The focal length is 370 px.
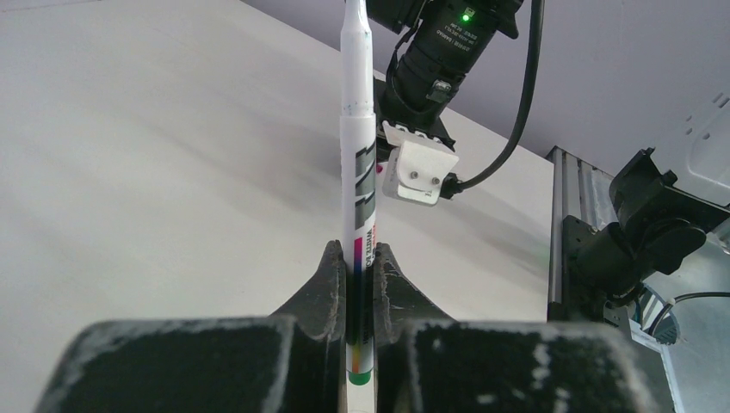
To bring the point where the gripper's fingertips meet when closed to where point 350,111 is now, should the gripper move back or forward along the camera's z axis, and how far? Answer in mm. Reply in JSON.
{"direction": "back", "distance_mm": 53}

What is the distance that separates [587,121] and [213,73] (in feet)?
1.94

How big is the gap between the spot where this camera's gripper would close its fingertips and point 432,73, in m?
0.21

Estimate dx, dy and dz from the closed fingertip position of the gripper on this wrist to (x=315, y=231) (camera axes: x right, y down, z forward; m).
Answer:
(-0.046, 0.005, 0.197)

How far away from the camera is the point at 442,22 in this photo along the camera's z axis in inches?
11.10

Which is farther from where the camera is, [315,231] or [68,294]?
[315,231]

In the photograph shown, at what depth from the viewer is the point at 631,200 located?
0.35m

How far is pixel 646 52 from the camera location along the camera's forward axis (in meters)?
0.54

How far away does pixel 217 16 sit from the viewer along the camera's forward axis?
602 mm

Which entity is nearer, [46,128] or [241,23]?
[46,128]

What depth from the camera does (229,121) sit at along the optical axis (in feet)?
1.38

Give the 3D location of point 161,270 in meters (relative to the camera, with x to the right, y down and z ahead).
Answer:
(-0.152, 0.047, 0.273)

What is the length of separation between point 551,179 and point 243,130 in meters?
0.46

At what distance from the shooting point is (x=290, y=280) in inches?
11.88

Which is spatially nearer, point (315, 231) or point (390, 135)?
point (390, 135)

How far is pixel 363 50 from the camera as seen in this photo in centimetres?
9.2

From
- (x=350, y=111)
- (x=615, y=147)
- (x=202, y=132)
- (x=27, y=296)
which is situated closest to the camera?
(x=350, y=111)

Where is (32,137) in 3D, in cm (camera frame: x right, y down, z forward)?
(-29.1, -6.2, 31.9)

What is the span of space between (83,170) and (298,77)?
0.31 m

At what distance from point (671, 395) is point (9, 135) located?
24.70 inches

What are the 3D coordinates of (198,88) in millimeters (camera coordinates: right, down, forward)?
(-204, -145, 446)

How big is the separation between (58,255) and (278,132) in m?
0.24

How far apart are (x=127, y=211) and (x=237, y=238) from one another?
8.9cm

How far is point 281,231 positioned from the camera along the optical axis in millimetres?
334

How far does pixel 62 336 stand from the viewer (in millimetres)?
223

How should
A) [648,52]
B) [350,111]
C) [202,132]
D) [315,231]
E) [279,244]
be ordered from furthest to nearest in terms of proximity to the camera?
[648,52] → [202,132] → [315,231] → [279,244] → [350,111]

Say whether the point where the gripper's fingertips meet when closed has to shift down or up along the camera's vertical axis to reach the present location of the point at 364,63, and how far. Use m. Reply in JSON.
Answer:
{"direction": "up", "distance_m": 0.054}
